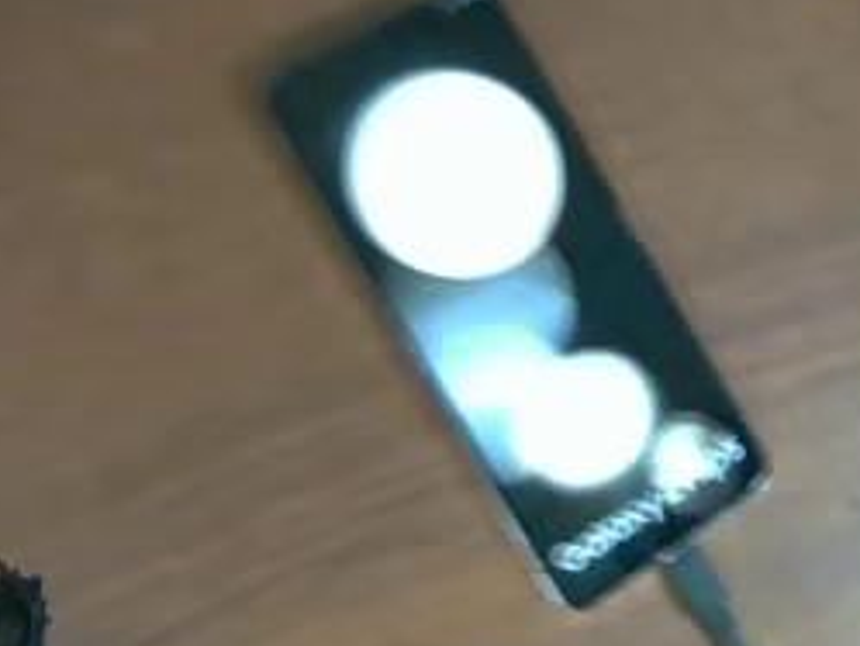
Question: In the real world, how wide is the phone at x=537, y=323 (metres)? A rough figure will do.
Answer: 0.07 m.

